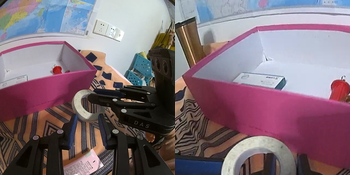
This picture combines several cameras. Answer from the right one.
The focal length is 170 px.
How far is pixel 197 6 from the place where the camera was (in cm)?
62.0

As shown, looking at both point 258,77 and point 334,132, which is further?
point 258,77

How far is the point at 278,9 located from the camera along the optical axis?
420 mm

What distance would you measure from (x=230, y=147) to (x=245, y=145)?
0.138 m

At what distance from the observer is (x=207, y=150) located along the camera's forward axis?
0.821 feet

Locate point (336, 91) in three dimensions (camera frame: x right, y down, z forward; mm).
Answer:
(122, 5, 259)

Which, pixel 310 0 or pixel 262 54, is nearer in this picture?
pixel 310 0

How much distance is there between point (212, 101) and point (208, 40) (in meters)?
0.517

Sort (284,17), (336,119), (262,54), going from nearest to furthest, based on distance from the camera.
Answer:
(336,119) → (284,17) → (262,54)

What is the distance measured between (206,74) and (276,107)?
0.669 feet

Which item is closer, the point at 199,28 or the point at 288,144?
the point at 288,144

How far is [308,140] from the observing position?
0.182 meters

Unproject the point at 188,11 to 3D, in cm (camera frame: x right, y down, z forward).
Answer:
(-35.2, -36.5, 67.9)

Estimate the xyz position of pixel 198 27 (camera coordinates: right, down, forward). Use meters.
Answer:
(-0.290, -0.278, 0.691)

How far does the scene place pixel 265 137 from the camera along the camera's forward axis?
12.9 centimetres

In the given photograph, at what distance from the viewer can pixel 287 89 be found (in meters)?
0.339

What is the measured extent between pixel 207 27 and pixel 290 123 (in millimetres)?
617

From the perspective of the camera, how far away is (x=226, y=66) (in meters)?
0.370

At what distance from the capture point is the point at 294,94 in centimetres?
15.2

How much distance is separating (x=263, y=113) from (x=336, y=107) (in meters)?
0.092

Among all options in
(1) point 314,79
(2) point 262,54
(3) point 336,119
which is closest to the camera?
(3) point 336,119

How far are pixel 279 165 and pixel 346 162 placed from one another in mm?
105

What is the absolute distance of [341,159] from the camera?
0.542 ft
